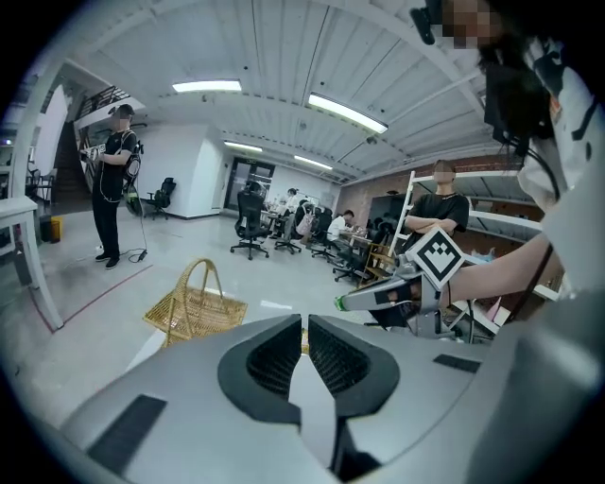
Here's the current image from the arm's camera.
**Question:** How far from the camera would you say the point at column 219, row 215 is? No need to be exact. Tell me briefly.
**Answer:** Roughly 4.9 metres.

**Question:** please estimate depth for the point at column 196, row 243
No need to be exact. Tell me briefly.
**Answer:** 2.1 metres or so.

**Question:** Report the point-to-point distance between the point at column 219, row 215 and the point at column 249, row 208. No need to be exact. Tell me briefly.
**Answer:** ~3.8 metres

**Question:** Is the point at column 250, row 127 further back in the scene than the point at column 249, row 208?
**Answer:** yes

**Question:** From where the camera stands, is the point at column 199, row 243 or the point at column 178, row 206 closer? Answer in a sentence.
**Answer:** The point at column 199, row 243 is closer to the camera.

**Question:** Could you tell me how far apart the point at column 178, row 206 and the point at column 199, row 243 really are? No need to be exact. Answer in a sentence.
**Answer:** I'd say 2.1 metres.

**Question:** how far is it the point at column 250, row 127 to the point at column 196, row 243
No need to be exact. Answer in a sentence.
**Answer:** It's about 3.3 metres.

